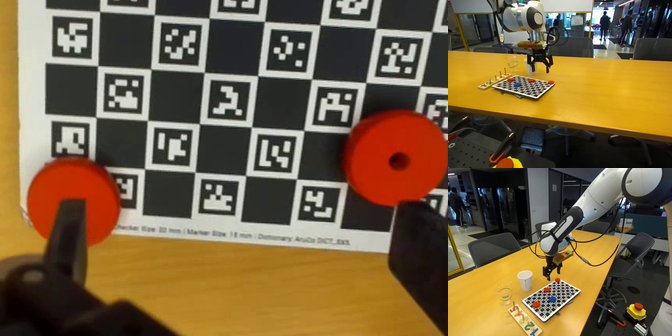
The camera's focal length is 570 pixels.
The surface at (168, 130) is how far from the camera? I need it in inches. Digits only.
8.6
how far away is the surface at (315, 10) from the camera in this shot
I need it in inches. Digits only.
8.3
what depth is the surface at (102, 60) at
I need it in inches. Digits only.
8.2
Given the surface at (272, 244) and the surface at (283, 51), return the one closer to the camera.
surface at (283, 51)
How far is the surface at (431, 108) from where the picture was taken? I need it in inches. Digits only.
9.0
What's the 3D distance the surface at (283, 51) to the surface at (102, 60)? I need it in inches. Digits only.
2.6
